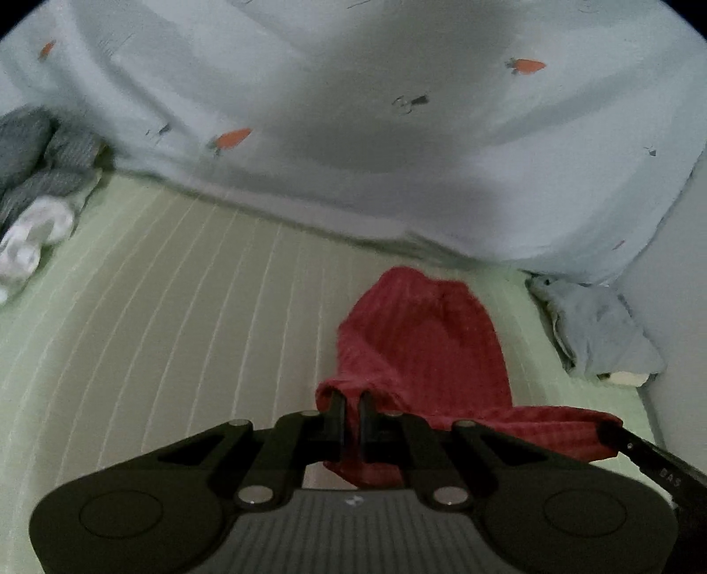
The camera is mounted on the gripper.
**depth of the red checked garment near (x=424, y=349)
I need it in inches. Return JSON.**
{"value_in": 14.9}

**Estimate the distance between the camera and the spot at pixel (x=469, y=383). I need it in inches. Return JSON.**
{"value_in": 14.4}

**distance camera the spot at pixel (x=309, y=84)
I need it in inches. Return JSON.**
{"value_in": 14.8}

